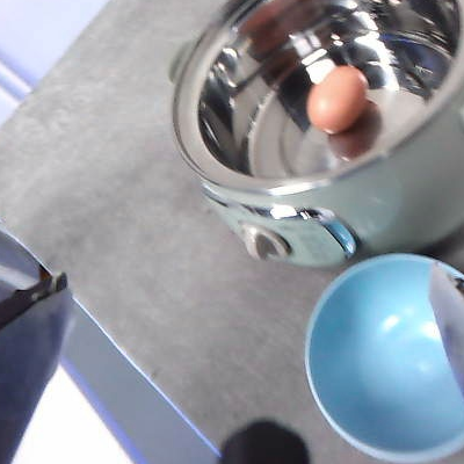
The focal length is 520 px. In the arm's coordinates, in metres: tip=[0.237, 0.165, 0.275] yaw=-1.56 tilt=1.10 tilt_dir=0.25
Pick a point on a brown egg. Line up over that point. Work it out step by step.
Brown egg: at (339, 98)
Spot straight below the gripper: below the image
Error right in the image ≈ -0.005 m
Error up in the image ≈ 0.245 m
Image right, in the arm's axes = (cos(yaw), sin(yaw)) = (cos(-1.56), sin(-1.56)) = (0.011, -1.000)
Image up, in the arm's axes = (-sin(yaw), cos(yaw)) = (1.000, 0.011)
Move = error right · image right + error up · image up = -0.005 · (0.011, -1.000) + 0.245 · (1.000, 0.011) = (0.245, 0.008) m
New position = tip + move = (0.237, 0.165) + (0.245, 0.008) = (0.482, 0.173) m
Distance to move = √(0.245² + 0.008²) = 0.245 m
Lined up already (within 0.02 m)? 0.245 ≥ 0.02, so no
